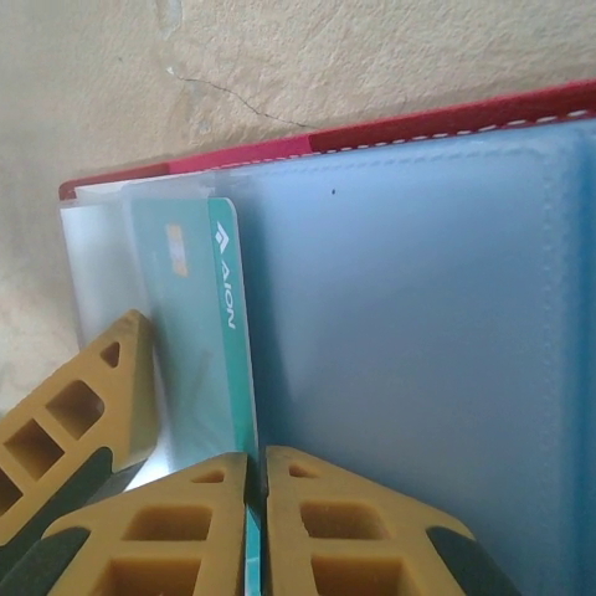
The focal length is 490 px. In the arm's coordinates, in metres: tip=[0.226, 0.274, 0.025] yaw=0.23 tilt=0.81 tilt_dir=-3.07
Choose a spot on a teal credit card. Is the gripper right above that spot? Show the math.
Teal credit card: pixel (185, 236)
Going straight down, the gripper lands at: (285, 454)
Offset right in the picture ≈ -0.026 m
Offset up in the picture ≈ 0.041 m
Picture right, in the arm's axes = (cos(yaw), sin(yaw)) = (cos(0.23), sin(0.23)) = (0.974, 0.228)
Picture up, in the arm's axes = (-sin(yaw), cos(yaw)) = (-0.228, 0.974)
Move = offset right × picture right + offset up × picture up = -0.026 × (0.974, 0.228) + 0.041 × (-0.228, 0.974) = (-0.035, 0.034) m
New position = tip + move = (0.226, 0.274) + (-0.035, 0.034) = (0.191, 0.308) m
Length of the move = √((-0.035)² + 0.034²) = 0.049 m
Lined up (within 0.02 m)? 0.049 ≥ 0.02, so no
